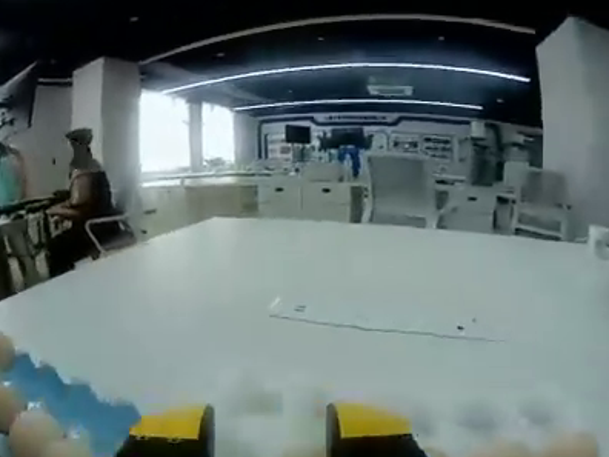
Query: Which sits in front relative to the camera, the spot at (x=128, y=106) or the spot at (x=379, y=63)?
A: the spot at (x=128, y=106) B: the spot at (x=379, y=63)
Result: A
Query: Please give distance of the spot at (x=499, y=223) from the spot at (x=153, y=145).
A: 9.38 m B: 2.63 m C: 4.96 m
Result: C
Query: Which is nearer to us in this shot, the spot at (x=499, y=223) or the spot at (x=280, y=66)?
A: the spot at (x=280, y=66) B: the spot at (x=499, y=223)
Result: B
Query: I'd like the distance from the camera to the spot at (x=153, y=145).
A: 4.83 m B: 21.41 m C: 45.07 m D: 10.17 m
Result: A
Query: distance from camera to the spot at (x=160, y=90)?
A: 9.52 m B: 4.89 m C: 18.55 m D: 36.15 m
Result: B
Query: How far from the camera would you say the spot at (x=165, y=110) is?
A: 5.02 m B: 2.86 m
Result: A
